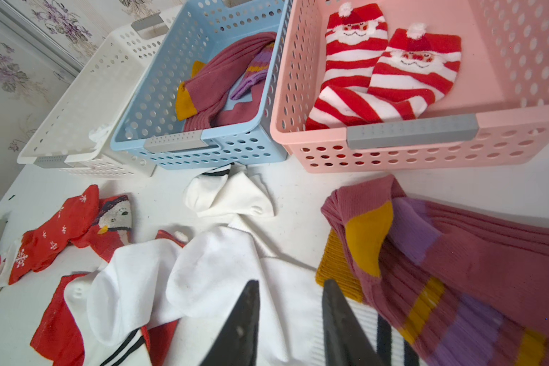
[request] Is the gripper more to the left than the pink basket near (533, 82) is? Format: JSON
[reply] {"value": true}
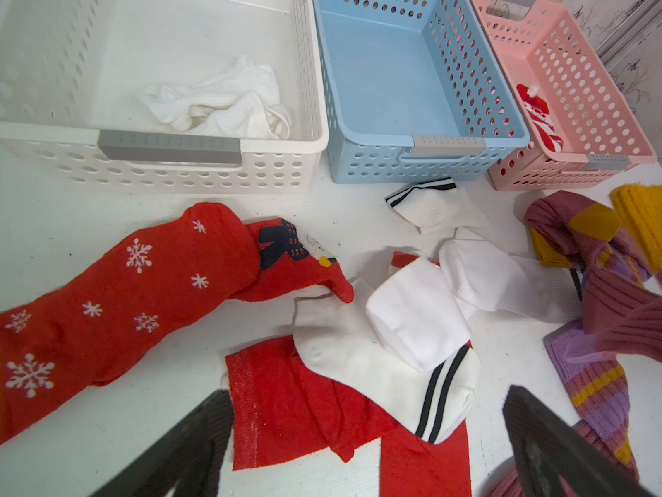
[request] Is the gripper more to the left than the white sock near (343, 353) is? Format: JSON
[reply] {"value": false}
